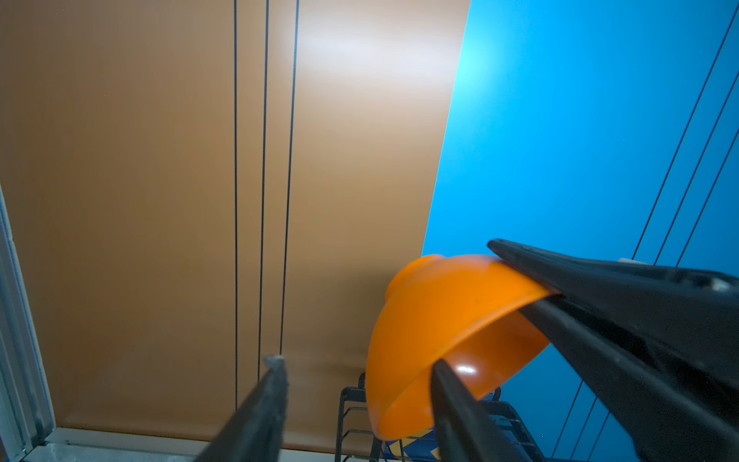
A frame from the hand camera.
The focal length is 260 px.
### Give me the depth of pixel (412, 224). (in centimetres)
37.8

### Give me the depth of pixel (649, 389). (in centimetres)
6.8

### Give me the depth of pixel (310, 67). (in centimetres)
32.4

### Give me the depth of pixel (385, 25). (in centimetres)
31.3

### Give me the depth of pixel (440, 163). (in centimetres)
35.6

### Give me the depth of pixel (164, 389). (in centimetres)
45.2

